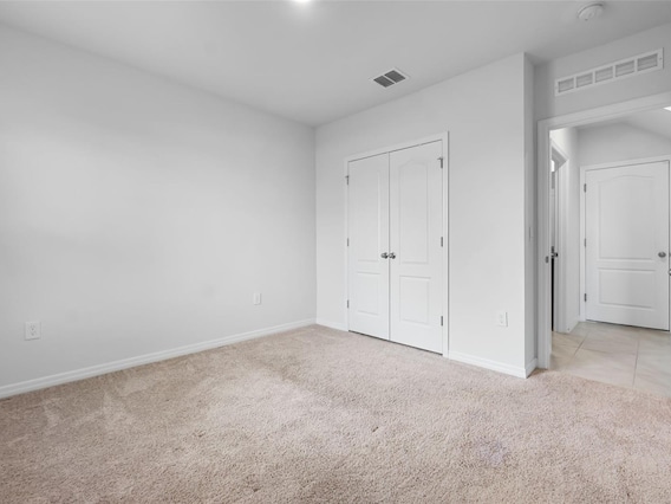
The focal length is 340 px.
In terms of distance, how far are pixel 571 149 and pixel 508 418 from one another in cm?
366

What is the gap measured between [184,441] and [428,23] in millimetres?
3000

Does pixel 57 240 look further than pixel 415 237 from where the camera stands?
No

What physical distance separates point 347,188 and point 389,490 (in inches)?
124

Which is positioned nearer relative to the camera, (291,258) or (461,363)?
(461,363)

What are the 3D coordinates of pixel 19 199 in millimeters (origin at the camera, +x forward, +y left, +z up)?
(2483, 2217, 370)

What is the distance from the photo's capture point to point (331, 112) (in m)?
3.94

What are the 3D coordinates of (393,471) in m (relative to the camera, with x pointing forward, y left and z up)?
(1.57, -0.27, -1.01)

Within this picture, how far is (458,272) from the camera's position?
9.95ft

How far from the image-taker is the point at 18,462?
5.65 feet

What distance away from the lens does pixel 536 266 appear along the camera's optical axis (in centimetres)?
283

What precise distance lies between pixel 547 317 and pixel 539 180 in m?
1.16

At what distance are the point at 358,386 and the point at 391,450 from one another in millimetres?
802

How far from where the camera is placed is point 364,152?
12.7 ft

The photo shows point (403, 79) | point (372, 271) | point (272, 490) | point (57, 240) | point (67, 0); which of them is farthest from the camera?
point (372, 271)

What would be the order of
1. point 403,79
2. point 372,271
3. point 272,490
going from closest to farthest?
1. point 272,490
2. point 403,79
3. point 372,271

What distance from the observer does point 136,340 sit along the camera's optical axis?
9.92ft

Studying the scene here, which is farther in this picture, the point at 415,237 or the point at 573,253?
the point at 573,253

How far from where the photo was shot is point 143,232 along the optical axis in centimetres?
305

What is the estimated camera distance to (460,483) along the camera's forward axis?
148 centimetres

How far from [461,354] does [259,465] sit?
204 cm

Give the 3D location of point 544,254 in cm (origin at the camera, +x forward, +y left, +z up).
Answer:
(282, -178, -2)

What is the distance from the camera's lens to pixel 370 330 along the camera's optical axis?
12.7 ft
